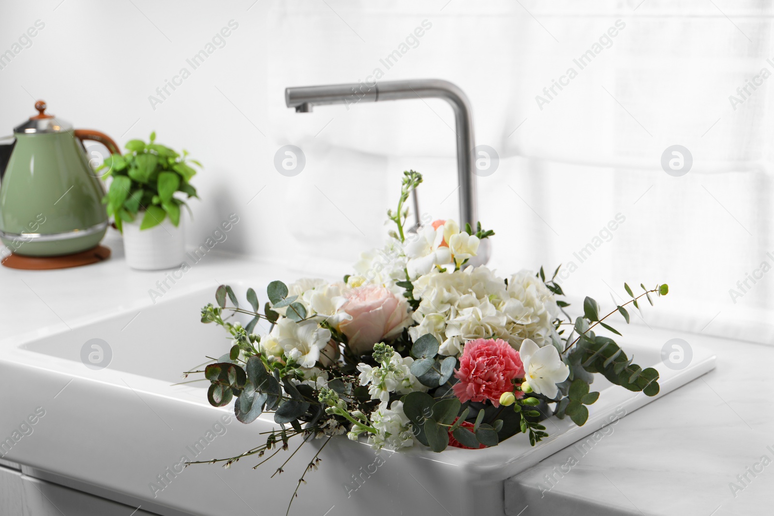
The white hydrangea at [483, 309] lies at a distance from the kettle lid at [42, 122] of about 1.0m.
Between the white flower pot and the pink carnation at [487, 371], the one more in the foreground is the pink carnation.
Measured from the camera, the closer of the potted plant and the white hydrangea at [483, 309] is the white hydrangea.
The kettle lid is at a depth of 2.1m.
The potted plant at [150, 202] lies at a distance from the pink carnation at [487, 371] of about 0.9m.
In this photo, of the spot at pixel [413, 39] and the spot at pixel [179, 427], the more distant one is the spot at pixel [413, 39].
Looking through the camera, the spot at pixel [672, 219] is about 1.7m away.
